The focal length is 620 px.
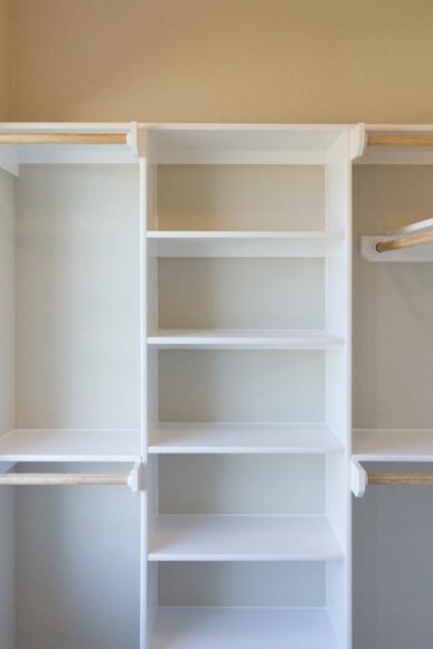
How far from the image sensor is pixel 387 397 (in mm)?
2198

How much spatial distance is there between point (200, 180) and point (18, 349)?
34.4 inches

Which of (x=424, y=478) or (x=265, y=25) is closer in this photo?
(x=424, y=478)

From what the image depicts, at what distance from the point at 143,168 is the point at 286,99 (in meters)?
0.65

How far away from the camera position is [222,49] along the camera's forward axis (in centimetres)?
219

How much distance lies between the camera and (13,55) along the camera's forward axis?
2.17 metres

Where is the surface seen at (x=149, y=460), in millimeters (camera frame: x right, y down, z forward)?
(-206, 419, 1860)

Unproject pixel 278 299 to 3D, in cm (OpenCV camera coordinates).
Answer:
(21, -8, 219)

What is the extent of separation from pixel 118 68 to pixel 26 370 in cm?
110

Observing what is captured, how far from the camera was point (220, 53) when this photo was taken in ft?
7.19

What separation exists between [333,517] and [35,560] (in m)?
1.07

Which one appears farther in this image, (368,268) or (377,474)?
(368,268)

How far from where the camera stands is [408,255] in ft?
7.11

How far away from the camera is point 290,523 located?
2.12 metres

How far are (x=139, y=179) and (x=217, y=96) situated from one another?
407 mm

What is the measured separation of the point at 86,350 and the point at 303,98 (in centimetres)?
115

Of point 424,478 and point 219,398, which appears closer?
point 424,478

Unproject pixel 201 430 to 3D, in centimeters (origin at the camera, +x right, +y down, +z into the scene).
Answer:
(-5, 36, 208)

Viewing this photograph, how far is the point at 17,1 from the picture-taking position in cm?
217

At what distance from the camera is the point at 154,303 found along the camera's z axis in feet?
6.77

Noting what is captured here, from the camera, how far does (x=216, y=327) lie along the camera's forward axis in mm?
2171
